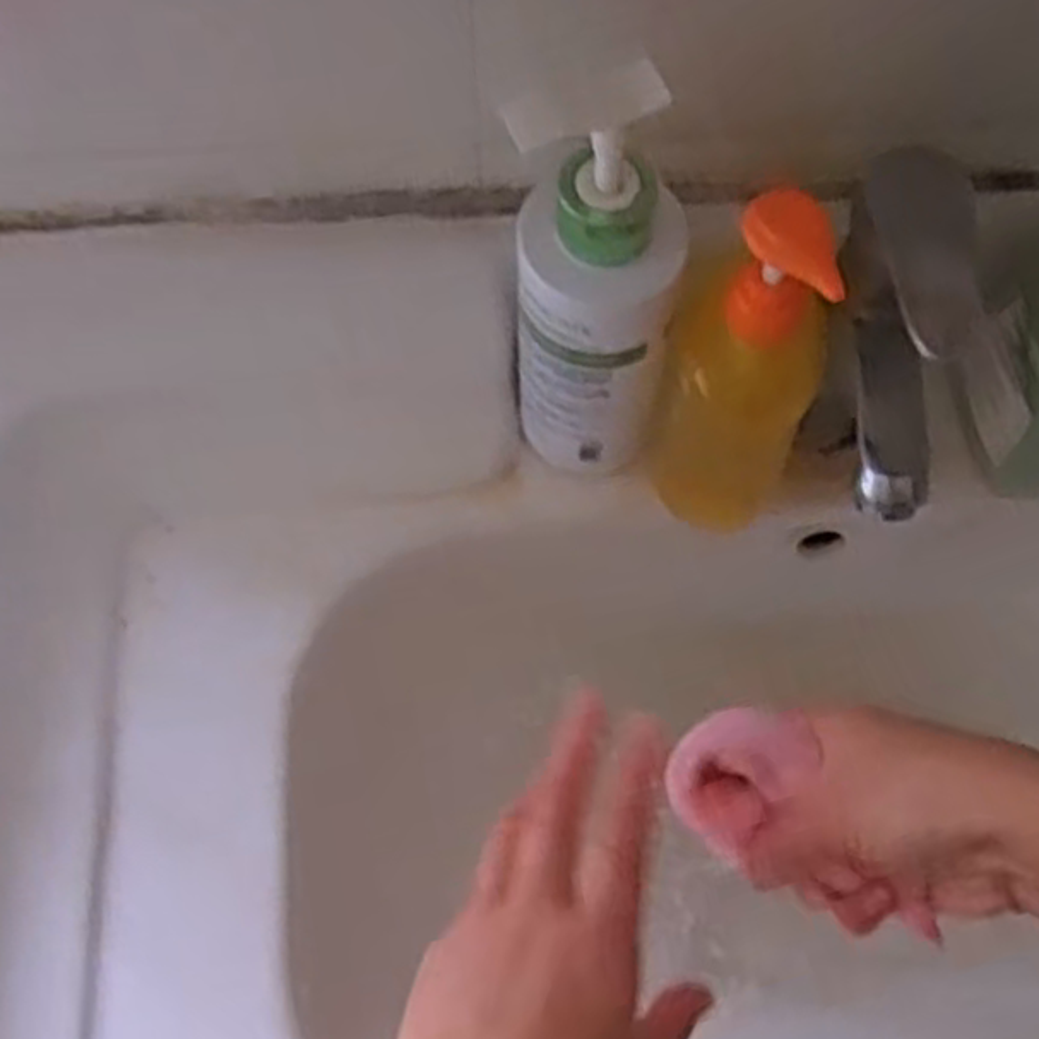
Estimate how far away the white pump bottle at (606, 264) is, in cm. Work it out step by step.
Endpoints: (587, 68), (614, 473)
Real size ≈ 16.8 cm
Size in the image = √((614 − 587)² + (473 − 68)²) = 406 px
Focal length ≈ 1220 px
Distance = focal length × real size / size in the image = 1220 × 16.8 / 406 = 50.5 cm
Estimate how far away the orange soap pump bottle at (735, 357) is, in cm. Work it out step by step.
Endpoints: (803, 190), (690, 525)
Real size ≈ 15.0 cm
Size in the image = √((803 − 690)² + (525 − 190)²) = 354 px
Distance = focal length × real size / size in the image = 1220 × 15.0 / 354 = 51.7 cm
